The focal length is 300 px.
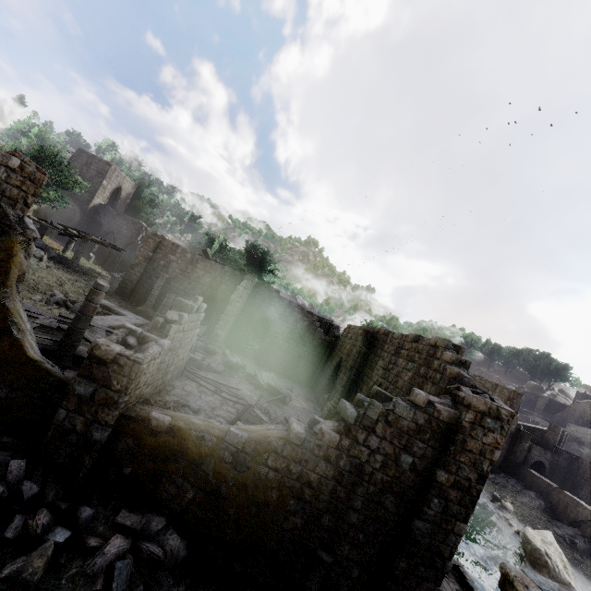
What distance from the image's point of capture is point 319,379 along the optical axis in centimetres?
2600

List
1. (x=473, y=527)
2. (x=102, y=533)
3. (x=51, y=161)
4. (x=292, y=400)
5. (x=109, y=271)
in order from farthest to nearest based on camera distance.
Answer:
1. (x=109, y=271)
2. (x=473, y=527)
3. (x=51, y=161)
4. (x=292, y=400)
5. (x=102, y=533)

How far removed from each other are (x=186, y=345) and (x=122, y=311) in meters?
11.1

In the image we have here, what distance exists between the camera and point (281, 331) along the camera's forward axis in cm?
2783

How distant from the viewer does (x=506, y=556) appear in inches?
954

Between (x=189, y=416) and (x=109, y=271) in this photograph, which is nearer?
(x=189, y=416)

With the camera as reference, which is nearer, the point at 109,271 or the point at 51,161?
the point at 51,161

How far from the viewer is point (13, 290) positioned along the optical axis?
8.09m

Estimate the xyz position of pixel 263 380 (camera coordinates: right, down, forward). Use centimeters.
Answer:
(-219, 587, 2031)

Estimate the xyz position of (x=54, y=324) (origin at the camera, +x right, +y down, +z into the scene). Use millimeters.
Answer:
(-10227, 1237, 12562)

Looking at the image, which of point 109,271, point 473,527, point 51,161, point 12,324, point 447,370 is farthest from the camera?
point 109,271

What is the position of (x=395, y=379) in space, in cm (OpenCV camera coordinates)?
(446, 372, 1316)

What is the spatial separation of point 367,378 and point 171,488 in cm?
1110

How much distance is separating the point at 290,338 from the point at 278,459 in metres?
19.7

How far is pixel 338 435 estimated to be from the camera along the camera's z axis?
8234mm

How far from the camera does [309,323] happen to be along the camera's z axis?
92.0 feet

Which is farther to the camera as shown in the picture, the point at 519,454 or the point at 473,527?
the point at 519,454

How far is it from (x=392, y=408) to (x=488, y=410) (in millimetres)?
2570

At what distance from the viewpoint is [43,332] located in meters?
11.7

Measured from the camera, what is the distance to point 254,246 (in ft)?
177

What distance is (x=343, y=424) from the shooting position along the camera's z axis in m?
8.33

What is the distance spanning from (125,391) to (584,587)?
3725 centimetres

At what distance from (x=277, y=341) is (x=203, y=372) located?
10985 millimetres
